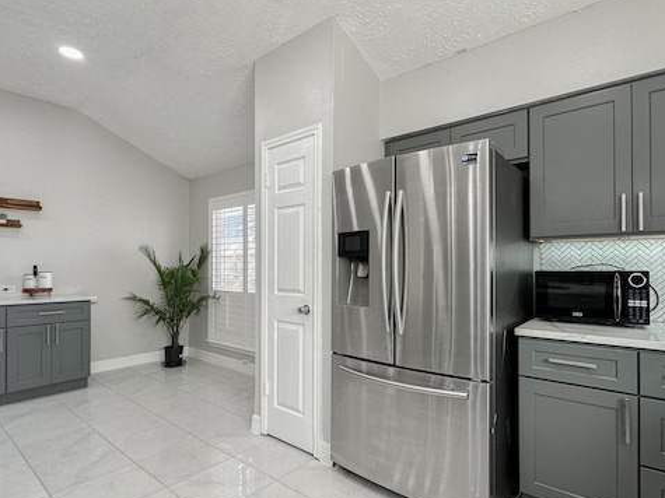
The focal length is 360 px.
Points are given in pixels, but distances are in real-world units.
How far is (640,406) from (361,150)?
216 centimetres

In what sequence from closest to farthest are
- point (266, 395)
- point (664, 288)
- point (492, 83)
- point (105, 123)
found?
1. point (664, 288)
2. point (492, 83)
3. point (266, 395)
4. point (105, 123)

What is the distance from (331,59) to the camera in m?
2.41

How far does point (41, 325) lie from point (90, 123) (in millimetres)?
2430

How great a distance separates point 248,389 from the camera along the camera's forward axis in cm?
381

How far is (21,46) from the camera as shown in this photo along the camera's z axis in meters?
3.30

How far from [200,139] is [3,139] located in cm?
192

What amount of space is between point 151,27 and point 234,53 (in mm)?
625

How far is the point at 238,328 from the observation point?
14.9ft

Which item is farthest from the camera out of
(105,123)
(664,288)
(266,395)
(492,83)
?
(105,123)

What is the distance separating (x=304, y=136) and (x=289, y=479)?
222 centimetres

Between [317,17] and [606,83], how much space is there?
1816 millimetres

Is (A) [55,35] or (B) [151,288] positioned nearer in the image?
(A) [55,35]

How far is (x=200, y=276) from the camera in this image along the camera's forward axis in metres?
5.11

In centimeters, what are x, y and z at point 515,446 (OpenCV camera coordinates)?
(101, 109, 185)

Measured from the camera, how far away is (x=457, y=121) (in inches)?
96.1

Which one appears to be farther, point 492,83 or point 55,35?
point 55,35

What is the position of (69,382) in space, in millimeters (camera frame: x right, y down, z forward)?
(-2704, 1396, 3859)

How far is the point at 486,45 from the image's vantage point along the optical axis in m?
2.34

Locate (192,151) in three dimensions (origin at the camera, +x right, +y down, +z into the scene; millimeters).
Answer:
(-1724, -1207, 4643)

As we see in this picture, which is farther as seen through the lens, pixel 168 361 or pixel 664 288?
pixel 168 361

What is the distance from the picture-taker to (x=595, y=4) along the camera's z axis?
194 cm

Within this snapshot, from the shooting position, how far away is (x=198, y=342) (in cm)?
513
